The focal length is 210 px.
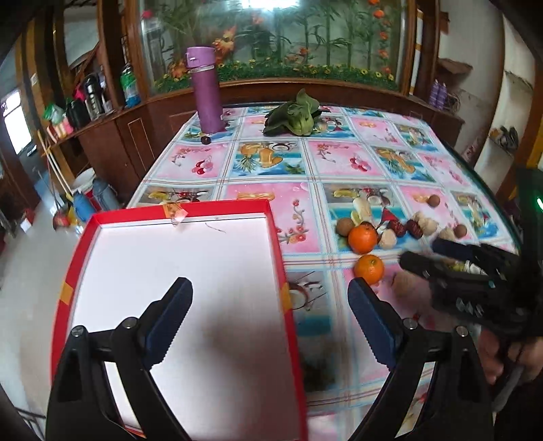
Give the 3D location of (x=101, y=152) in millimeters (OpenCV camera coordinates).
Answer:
(-1203, -511, 1074)

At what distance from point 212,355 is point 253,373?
3.9 cm

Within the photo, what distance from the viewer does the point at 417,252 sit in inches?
8.83

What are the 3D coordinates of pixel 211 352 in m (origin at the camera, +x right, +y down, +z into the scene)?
(-0.050, 0.113, 0.153)

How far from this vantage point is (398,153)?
39.8 centimetres

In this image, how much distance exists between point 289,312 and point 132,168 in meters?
1.52

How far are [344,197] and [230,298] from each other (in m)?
0.21

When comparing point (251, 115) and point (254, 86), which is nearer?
point (251, 115)

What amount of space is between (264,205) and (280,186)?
0.07 m

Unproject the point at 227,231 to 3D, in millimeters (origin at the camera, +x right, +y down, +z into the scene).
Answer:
(-50, 10, 249)

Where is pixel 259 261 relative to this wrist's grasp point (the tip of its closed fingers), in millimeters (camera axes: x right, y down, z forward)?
(-11, 6, 91)

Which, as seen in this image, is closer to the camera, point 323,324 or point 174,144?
point 323,324

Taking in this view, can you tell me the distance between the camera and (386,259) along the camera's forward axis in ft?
0.73

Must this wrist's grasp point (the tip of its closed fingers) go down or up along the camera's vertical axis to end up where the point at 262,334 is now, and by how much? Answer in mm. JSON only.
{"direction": "down", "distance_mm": 64}

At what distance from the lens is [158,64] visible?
0.91m

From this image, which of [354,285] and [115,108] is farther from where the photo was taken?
[115,108]

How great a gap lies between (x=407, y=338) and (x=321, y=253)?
0.570 ft

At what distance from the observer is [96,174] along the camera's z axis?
3.943 feet

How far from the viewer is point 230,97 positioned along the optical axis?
42.54 inches

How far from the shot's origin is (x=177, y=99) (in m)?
1.05

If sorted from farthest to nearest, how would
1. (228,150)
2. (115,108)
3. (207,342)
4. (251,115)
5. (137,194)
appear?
(115,108)
(251,115)
(228,150)
(137,194)
(207,342)

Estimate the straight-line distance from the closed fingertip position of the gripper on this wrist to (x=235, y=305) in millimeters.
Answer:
78

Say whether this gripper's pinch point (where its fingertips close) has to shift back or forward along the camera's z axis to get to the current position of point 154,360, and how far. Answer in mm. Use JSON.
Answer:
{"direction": "back", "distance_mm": 70}

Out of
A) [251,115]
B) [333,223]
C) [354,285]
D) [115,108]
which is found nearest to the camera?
[354,285]

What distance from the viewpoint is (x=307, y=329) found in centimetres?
17.5

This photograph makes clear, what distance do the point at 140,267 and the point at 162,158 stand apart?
0.831ft

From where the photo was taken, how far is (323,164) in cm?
35.4
